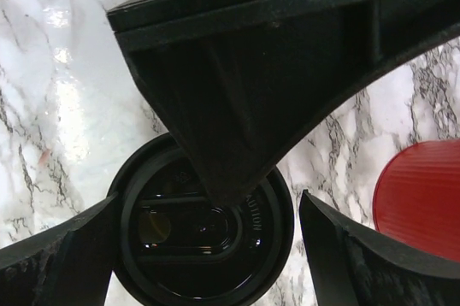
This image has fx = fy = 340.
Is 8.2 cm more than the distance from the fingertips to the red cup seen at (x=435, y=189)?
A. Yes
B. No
B
